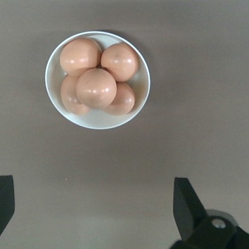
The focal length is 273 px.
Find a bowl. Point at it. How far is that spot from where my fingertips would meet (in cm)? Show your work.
Where the fingertips would meet: pixel (96, 183), depth ~ 16.4 cm
Bowl: pixel (54, 66), depth ~ 31.8 cm
Ahead = object depth - fingertip depth = 31.8 - 16.4 = 15.4 cm
Right of the fingertips ~ -6.0 cm
Down from the fingertips ~ -8.1 cm
Total distance = sqrt(ahead**2 + right**2 + down**2) = sqrt(15.4**2 + (-6.0)**2 + (-8.1)**2) = 18.4 cm
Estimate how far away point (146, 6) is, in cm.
31.8
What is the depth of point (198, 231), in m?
0.10
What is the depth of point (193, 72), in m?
0.34
